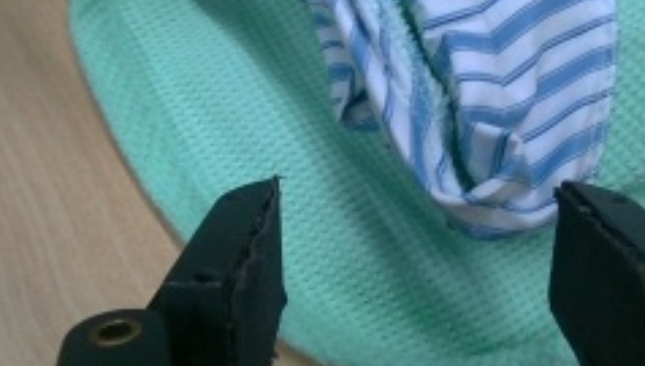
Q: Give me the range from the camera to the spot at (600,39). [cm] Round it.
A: About 12 centimetres
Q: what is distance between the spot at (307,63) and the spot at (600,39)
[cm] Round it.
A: About 7 centimetres
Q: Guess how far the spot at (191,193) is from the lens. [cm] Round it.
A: About 14 centimetres
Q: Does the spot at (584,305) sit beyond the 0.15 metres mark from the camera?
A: Nope
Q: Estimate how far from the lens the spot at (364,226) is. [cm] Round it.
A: About 13 centimetres
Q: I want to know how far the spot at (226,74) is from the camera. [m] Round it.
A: About 0.15 metres
